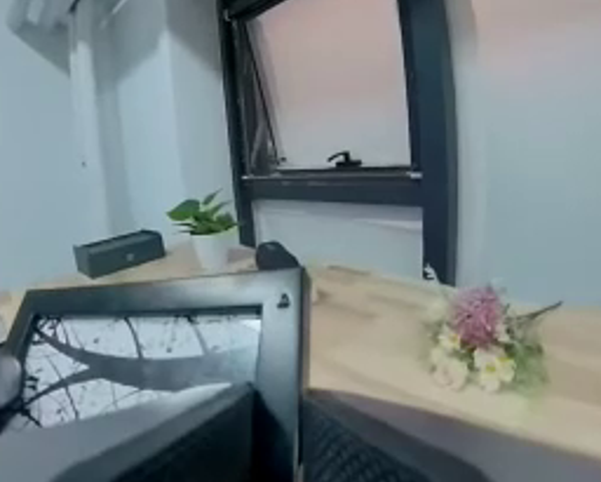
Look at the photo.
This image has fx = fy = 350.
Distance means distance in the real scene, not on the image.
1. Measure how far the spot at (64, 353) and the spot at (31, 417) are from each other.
31 mm.
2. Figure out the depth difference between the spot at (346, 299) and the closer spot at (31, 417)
550 mm.
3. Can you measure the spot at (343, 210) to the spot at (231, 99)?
702 mm.
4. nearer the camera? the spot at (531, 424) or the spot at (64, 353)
The spot at (64, 353).
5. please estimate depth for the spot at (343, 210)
1265 mm.
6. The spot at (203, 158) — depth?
1421 mm.
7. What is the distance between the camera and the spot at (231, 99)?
1449 mm.
